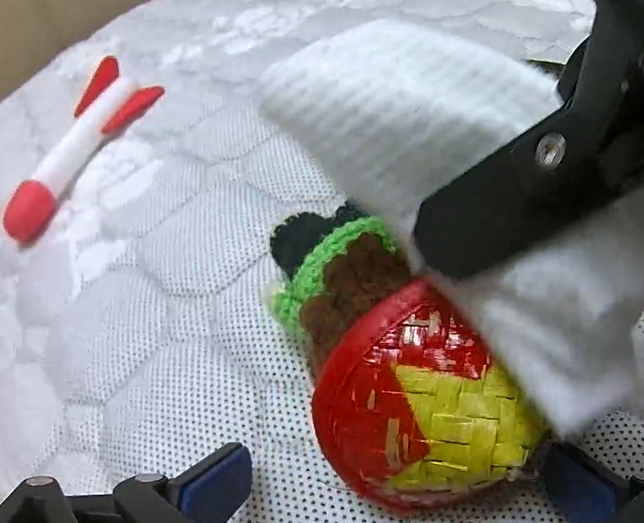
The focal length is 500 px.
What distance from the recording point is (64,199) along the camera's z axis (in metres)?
0.280

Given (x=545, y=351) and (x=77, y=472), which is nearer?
(x=545, y=351)

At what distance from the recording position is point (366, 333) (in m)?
0.110

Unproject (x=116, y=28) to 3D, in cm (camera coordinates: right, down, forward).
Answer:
(-28.1, -31.5, 58.5)

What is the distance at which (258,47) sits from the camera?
1.172 feet

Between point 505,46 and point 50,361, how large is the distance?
29.4 cm

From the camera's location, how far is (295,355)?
16.8 cm

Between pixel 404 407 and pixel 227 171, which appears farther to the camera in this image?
pixel 227 171

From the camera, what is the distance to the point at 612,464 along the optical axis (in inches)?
4.35

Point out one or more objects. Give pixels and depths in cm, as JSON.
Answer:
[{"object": "white mattress", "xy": [127, 354], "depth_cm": 18.9}, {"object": "white cloth", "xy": [564, 314], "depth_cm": 8.8}, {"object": "container", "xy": [430, 408], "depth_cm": 10.1}]

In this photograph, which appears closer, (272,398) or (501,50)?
(272,398)

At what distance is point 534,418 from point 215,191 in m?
0.185

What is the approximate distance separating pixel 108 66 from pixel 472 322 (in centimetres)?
32.6

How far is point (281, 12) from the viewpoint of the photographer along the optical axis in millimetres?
403

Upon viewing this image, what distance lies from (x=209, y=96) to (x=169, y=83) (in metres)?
0.065

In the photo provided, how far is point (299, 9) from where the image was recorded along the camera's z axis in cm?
39.7

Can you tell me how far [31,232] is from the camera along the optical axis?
0.256 metres

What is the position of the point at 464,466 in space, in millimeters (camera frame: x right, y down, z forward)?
(30, 43, 98)
